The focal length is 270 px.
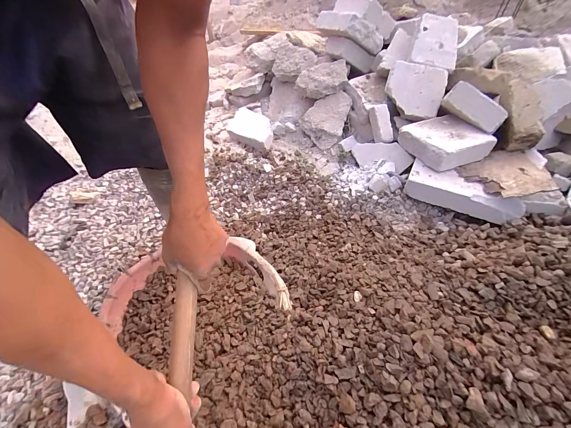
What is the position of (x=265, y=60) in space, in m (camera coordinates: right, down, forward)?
(-0.098, -0.740, 1.291)

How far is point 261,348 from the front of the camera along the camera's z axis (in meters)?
0.570

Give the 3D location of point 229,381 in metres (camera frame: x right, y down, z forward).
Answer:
(-0.112, 0.335, 0.535)

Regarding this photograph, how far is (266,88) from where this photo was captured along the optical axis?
1350 mm

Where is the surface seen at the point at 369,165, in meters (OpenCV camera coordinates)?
(0.315, -0.181, 1.001)

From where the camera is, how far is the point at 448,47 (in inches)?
37.73

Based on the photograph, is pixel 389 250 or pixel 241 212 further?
pixel 241 212

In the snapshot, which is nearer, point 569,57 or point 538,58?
point 538,58

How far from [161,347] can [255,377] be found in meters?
0.226

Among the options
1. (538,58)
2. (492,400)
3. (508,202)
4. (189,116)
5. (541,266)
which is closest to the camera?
(189,116)

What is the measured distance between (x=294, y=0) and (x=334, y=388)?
110.66 inches

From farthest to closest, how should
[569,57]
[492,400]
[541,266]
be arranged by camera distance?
[569,57], [541,266], [492,400]

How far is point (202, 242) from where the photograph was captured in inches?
14.91

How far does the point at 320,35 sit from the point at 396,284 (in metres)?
1.299

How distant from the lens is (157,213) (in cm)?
101.3

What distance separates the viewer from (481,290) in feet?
1.918

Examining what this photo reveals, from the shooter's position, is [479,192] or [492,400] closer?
[492,400]

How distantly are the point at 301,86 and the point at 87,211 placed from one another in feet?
3.248

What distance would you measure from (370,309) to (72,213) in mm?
1131

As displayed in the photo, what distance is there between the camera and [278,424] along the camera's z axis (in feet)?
1.612

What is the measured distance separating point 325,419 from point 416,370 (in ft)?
0.619

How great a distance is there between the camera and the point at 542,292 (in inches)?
21.96

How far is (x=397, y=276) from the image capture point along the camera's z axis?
0.622 m
